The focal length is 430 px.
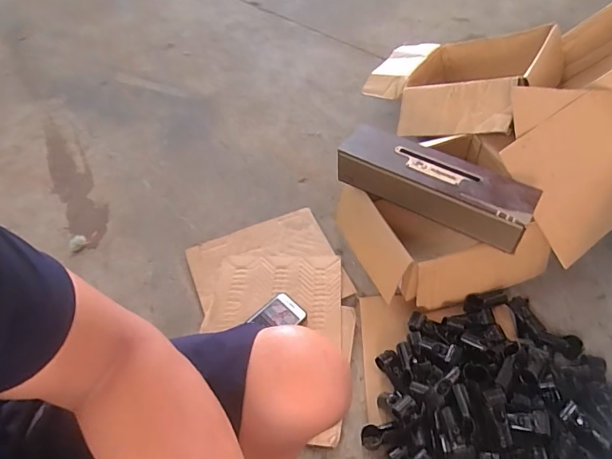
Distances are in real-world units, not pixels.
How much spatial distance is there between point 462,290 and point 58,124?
1.342 m

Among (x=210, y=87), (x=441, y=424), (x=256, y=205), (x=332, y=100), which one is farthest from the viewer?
(x=210, y=87)

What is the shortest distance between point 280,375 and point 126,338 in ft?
0.421

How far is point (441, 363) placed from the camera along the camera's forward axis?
0.730 m

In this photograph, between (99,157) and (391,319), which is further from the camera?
(99,157)

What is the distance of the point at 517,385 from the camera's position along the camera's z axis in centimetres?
65.8

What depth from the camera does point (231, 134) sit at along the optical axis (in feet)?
4.234

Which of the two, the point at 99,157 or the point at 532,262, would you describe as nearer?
the point at 532,262

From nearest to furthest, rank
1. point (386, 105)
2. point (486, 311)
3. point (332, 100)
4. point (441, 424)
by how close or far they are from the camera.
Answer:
point (441, 424)
point (486, 311)
point (386, 105)
point (332, 100)

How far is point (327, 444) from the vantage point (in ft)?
2.319

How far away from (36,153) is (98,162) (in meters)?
0.248

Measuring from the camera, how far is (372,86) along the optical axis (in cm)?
124.7

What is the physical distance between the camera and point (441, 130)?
1013 millimetres

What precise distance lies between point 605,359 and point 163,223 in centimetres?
99.1

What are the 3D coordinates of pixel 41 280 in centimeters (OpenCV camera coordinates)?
(-17.8, 3.4, 30.5)

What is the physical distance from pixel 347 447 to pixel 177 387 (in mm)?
464

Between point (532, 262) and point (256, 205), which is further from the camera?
point (256, 205)

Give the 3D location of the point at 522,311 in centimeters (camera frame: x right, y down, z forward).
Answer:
(42.4, 16.0, 80.6)

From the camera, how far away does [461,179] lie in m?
0.775

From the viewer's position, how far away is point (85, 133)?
1389 millimetres

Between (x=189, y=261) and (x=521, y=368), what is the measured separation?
0.700 metres

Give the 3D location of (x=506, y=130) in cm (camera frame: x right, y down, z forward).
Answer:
(45.0, -22.3, 92.7)

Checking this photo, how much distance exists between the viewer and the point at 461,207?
2.472 ft
